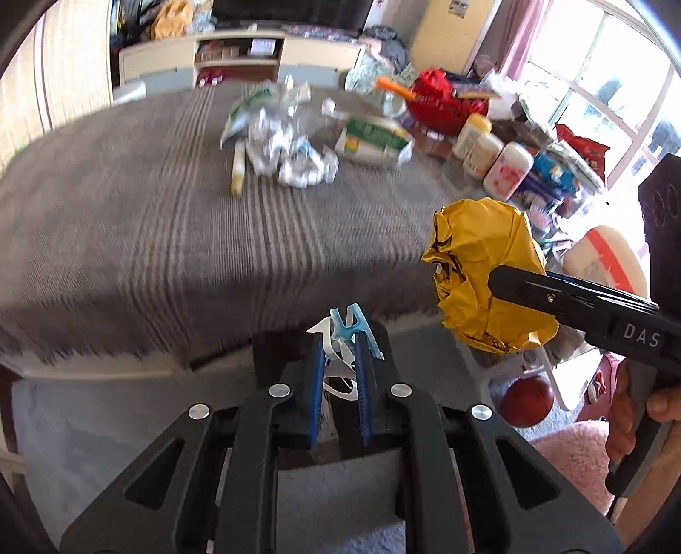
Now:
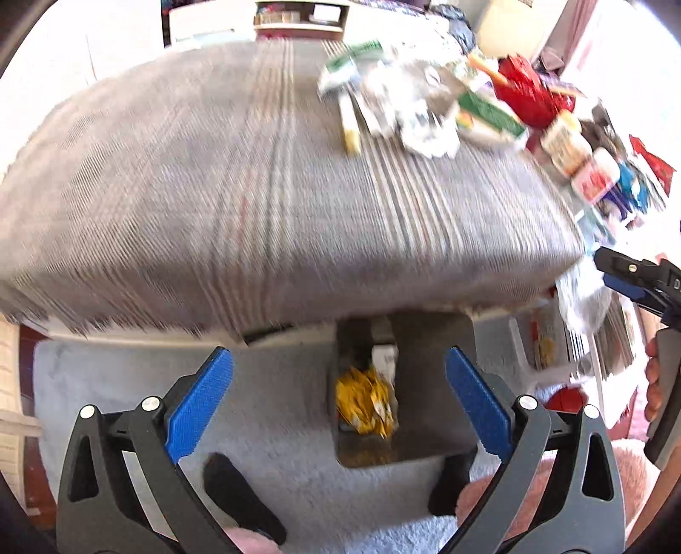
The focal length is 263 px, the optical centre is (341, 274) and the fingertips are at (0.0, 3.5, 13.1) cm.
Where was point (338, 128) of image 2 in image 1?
[229, 174]
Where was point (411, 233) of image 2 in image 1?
[275, 255]
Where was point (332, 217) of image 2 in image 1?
[211, 251]
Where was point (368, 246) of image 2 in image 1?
[237, 270]
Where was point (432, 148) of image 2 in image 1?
[308, 178]
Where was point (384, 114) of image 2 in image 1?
[266, 156]
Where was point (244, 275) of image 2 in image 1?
[154, 300]
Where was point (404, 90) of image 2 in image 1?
[282, 131]
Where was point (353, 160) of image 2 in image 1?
[235, 200]
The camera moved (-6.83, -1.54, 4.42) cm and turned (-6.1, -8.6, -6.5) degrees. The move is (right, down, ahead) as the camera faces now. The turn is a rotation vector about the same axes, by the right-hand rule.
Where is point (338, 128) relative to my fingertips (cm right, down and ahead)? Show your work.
Match in image 1: (229, 174)
Lens distortion: too large to triangulate
Depth ≈ 21.9 cm
Right of the camera ≈ -0.3 cm
Down from the camera ≈ -13.6 cm
From the fingertips = (right, down, depth) − fingertips = (-0.3, -13.6, 21.9) − (0.0, 3.5, 13.1) = (-0.3, -17.1, 8.8) cm
Between the fingers? no
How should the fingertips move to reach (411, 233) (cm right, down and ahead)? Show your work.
Match in image 1: (275, 255)
Lens distortion: small
Without the rotation = (275, 255) rotated by (6.1, 8.6, 6.5) degrees = (319, 222)
Disparity in x = 319 − 411 = -92 px
Pixels from centre = 319 − 341 = -22 px
Depth = (focal length × move right − pixels from centre × move ahead) ÷ disparity = (263 × (-6.83) − (-22) × 4.42) ÷ (-92) = (-1796.29 − (-97.24)) ÷ (-92) = -1699.05 ÷ (-92) = 18.5 cm
Right of the camera ≈ 5.1 cm
Down from the camera ≈ -3.0 cm
From the fingertips = (right, down, depth) − fingertips = (5.1, -3.0, 18.5) − (0.0, 3.5, 13.1) = (5.1, -6.5, 5.4) cm
Between the fingers? no
